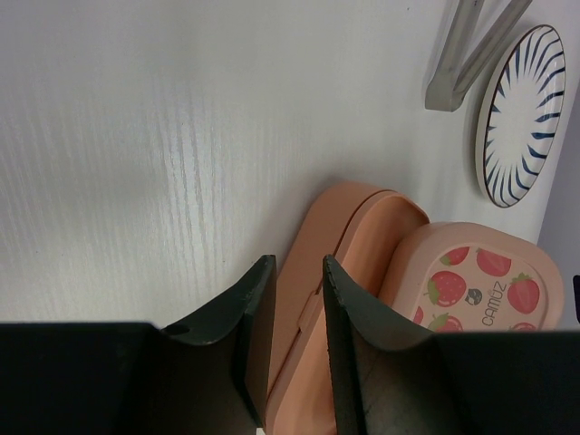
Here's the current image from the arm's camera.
point 102,194 depth (from camera): 170 mm
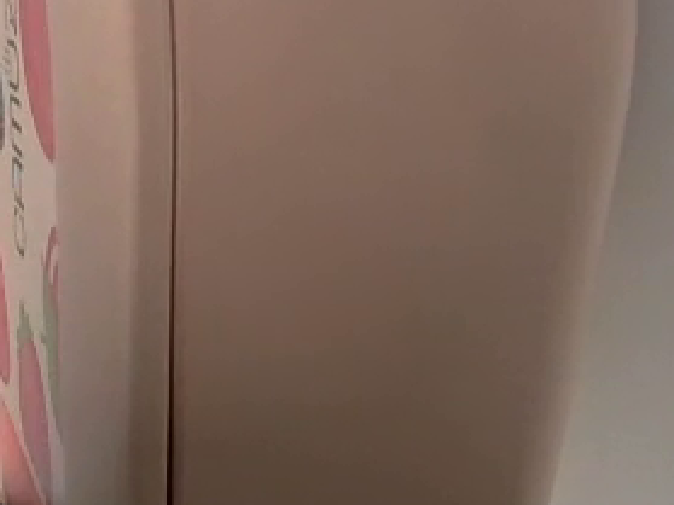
point 233,337 depth (from camera): 74 mm
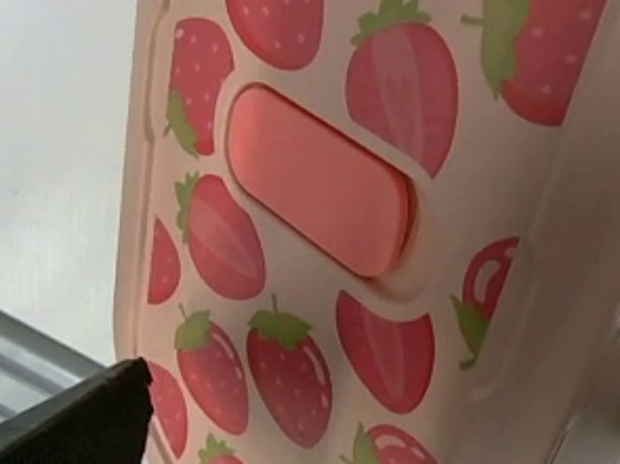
point 213,38 depth (from camera): 147 mm
